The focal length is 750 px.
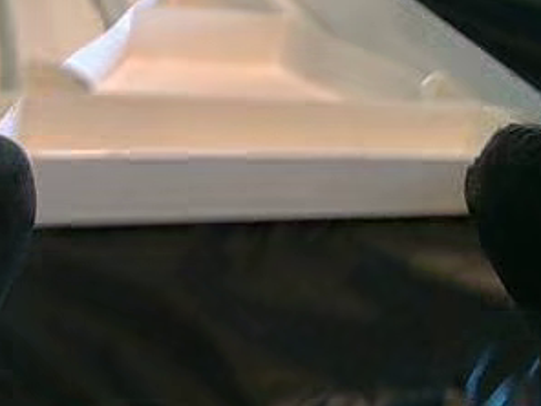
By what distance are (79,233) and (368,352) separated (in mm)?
124

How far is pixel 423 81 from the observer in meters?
0.434

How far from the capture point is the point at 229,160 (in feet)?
1.053

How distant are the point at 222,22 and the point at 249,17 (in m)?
0.019

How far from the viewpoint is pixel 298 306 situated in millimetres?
302

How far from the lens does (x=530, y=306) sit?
94 mm

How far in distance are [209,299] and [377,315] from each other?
0.224 feet

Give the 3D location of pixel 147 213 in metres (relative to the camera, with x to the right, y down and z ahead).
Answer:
(-0.053, 0.004, 0.320)

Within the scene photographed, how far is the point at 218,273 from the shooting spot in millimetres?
306

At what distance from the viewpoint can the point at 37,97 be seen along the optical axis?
12.75 inches

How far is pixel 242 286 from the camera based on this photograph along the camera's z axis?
0.995 ft

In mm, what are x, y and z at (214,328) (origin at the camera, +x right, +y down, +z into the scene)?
(-21, 46, 280)

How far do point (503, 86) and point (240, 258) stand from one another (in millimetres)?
236

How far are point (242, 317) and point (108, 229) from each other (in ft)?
0.231

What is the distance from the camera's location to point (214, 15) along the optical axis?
0.456m

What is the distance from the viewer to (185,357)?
0.265 meters

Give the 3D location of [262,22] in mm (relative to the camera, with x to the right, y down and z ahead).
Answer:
(-5, -116, 470)

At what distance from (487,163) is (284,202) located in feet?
0.794
